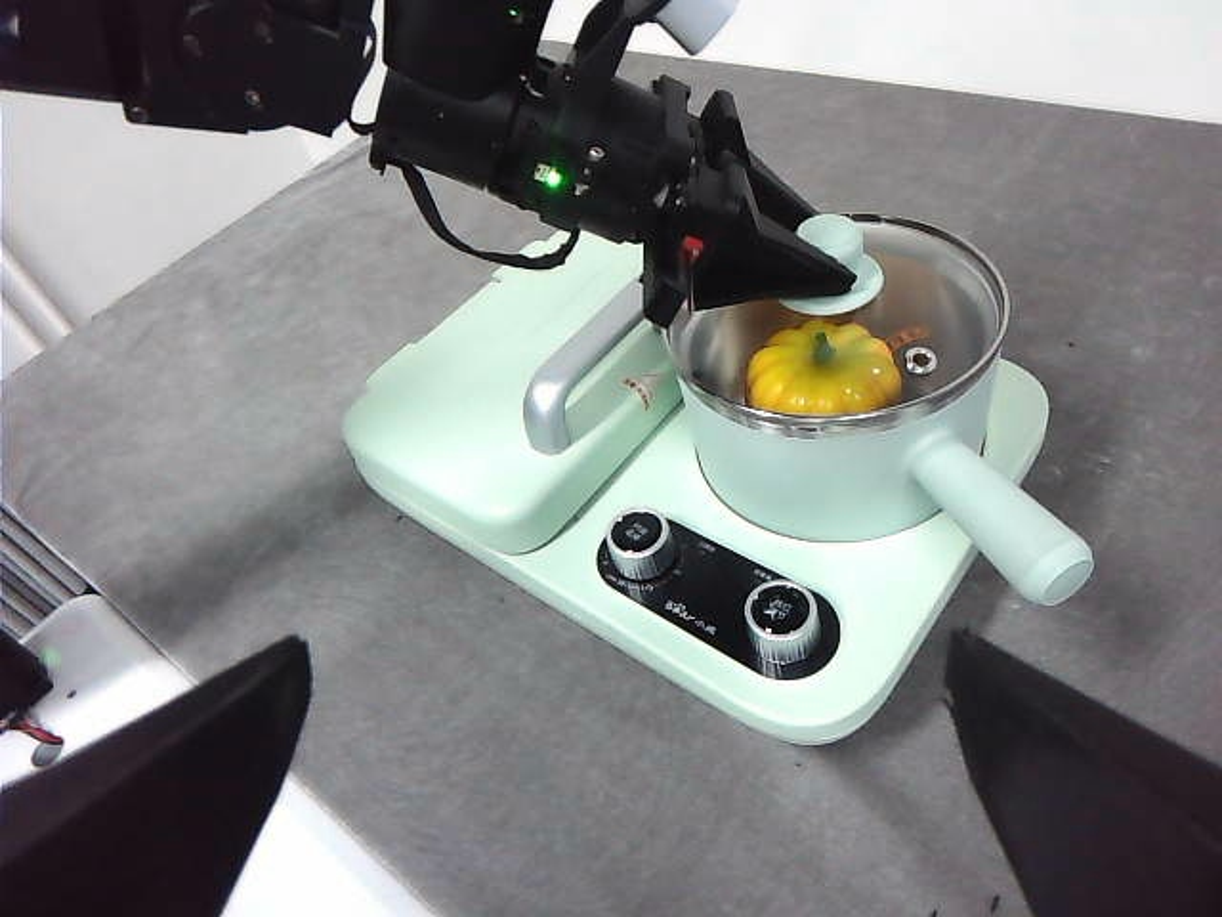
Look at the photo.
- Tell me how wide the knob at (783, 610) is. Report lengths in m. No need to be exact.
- 0.03 meters
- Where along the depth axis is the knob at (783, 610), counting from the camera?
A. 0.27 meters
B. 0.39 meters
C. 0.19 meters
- B
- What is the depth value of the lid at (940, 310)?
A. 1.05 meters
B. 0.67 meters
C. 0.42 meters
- C
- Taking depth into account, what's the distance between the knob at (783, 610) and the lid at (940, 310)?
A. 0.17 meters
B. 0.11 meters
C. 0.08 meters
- A
